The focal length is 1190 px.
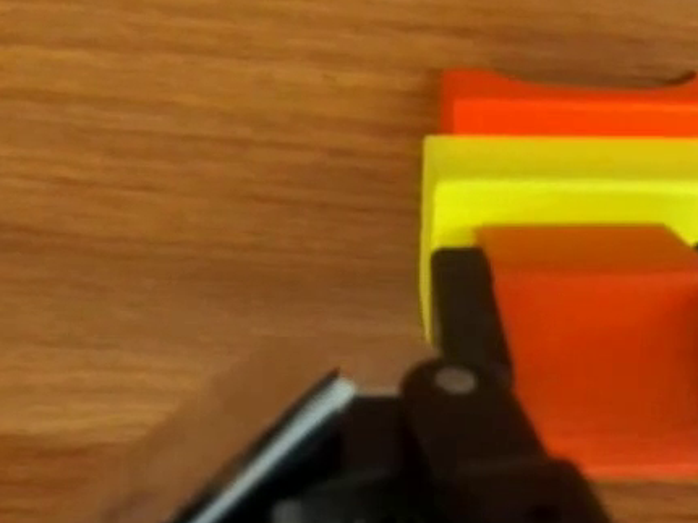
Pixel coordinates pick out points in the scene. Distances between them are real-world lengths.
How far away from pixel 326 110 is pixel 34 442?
0.100m

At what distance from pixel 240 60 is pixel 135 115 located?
0.024 meters

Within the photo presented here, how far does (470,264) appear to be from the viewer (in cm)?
15.8

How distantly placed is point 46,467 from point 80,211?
61mm

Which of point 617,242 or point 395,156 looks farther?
point 395,156

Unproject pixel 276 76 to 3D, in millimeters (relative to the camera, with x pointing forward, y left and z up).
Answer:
(237, 14, 37)

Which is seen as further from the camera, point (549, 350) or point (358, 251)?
point (358, 251)

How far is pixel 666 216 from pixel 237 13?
3.75 inches

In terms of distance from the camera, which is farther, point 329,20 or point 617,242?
point 329,20

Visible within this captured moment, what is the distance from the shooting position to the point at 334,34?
0.234 m

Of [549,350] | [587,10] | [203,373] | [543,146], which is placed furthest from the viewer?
[203,373]

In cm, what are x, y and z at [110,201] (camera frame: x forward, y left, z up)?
(24.8, 4.9, 1.3)

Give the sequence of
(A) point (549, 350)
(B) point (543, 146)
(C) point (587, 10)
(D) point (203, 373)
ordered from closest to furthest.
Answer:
1. (A) point (549, 350)
2. (B) point (543, 146)
3. (C) point (587, 10)
4. (D) point (203, 373)

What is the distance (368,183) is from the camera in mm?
245

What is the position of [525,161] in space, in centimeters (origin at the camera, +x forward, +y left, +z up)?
(19.6, -2.9, 1.7)

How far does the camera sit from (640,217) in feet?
0.615

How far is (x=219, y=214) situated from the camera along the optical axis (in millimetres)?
248

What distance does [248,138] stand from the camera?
24.2 cm

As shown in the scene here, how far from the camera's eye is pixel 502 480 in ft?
0.334

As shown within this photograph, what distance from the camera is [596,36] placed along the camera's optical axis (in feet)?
0.765

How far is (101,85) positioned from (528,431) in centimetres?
14.9

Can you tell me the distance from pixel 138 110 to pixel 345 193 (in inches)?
1.78

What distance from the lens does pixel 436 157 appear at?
198 millimetres
